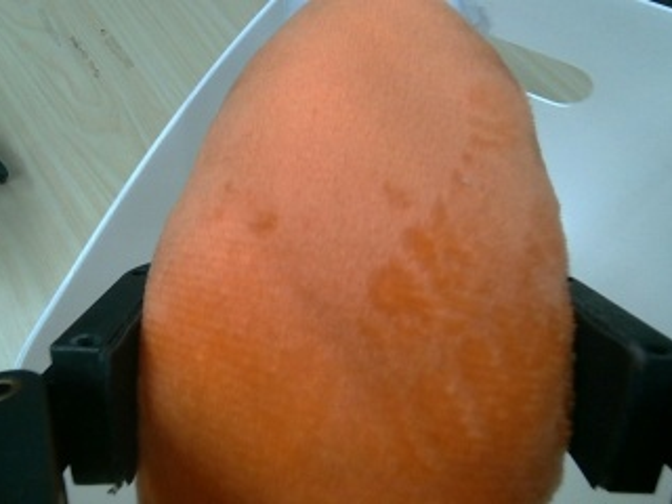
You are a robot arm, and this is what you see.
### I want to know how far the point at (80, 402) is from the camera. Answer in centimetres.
roughly 6.2 centimetres

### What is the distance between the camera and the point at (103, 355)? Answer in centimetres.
roughly 6.1 centimetres

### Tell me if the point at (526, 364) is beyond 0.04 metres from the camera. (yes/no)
yes

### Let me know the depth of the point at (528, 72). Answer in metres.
roughly 0.360 metres

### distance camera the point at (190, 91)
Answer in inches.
roughly 13.6 inches

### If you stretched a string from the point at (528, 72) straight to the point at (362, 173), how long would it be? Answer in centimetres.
roughly 35.4 centimetres

